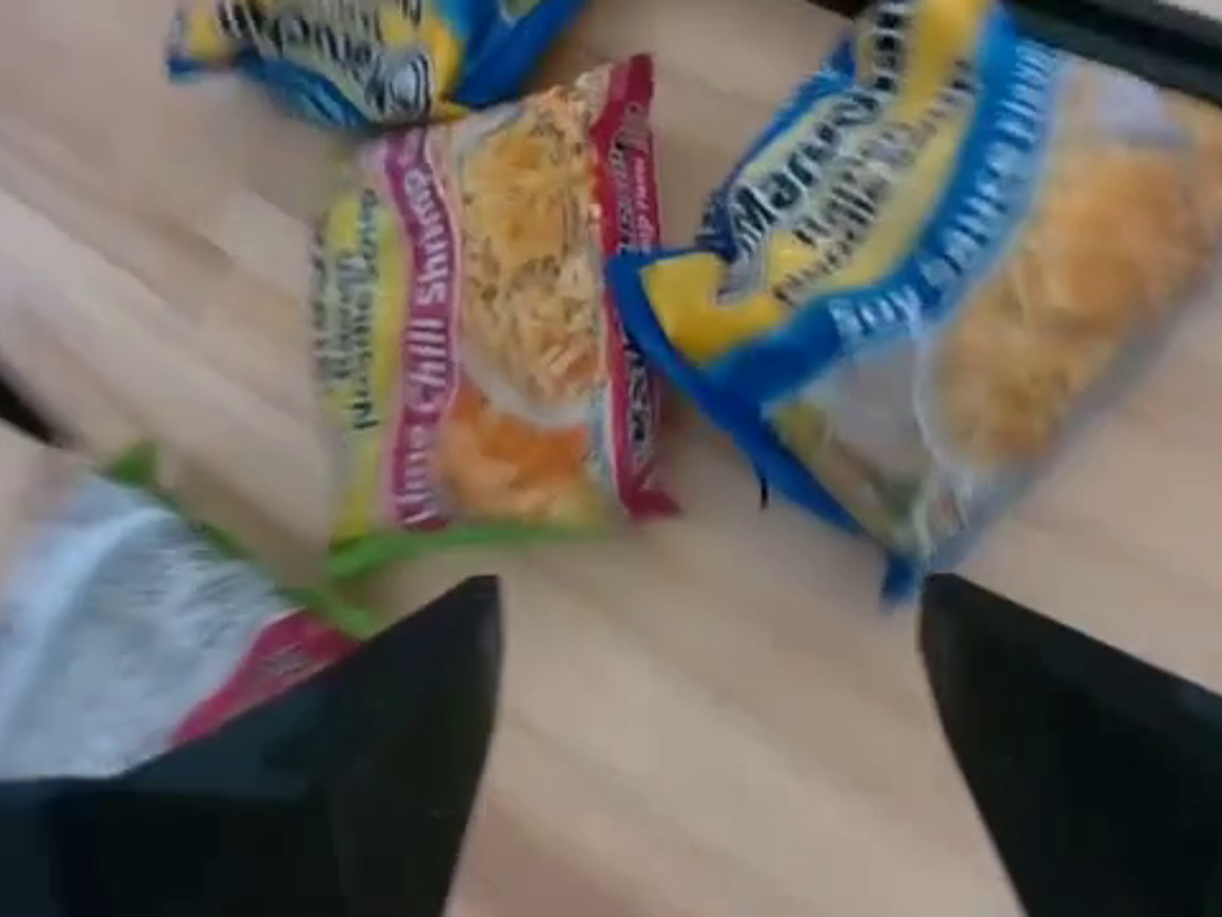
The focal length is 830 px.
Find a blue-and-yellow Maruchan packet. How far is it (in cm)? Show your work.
Pixel: (981, 205)
Edge pixels: (745, 450), (1103, 67)
Apparent size = sqrt((1103 - 745)^2 + (450 - 67)^2) = 524 px
True size ≈ 11.9 cm
Depth = focal length * true size / apparent size = 830 * 11.9 / 524 = 18.8 cm
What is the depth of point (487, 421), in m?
0.213
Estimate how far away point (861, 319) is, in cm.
19.0
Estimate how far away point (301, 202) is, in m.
0.285
